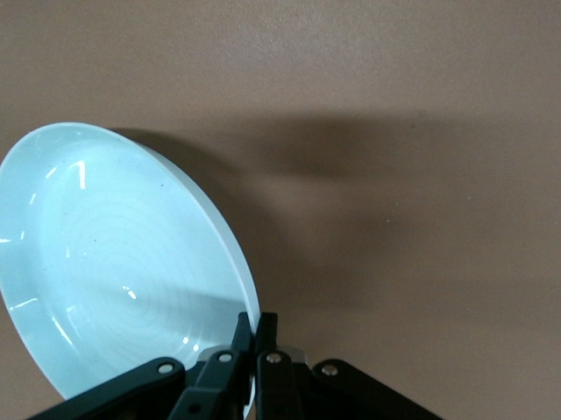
larger camera distance pixel (358, 297) or pixel (350, 91)	pixel (358, 297)
larger camera distance pixel (444, 401) or pixel (525, 159)	pixel (444, 401)
pixel (527, 155) depth estimate (metres)	0.17
pixel (22, 120) → pixel (358, 297) length (metres)	0.22
pixel (24, 101) camera depth (metres)	0.19
